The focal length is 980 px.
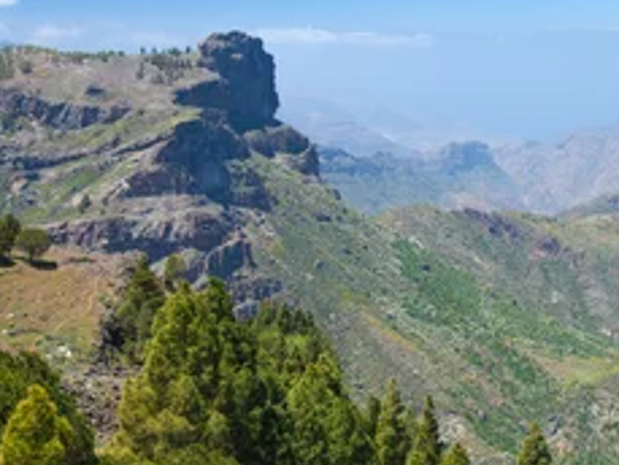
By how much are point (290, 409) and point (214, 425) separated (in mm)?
10805

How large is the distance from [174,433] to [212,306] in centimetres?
1077

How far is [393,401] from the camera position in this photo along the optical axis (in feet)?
232

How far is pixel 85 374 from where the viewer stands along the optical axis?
75056mm

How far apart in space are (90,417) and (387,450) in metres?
19.6

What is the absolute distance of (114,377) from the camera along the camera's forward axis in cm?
7463

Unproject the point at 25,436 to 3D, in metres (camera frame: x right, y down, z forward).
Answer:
(-10.39, 7.60, 38.73)

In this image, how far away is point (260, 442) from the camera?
58.8m

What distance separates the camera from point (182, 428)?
5177 centimetres

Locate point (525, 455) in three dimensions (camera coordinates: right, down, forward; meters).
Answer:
(14.14, 14.52, 62.85)

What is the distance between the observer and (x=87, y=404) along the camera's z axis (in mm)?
66225

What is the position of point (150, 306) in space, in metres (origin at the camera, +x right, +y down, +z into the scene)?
(-12.50, 5.95, 81.80)

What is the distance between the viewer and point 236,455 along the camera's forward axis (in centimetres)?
5730

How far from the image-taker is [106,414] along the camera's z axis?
65.9 meters

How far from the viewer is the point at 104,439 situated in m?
63.3
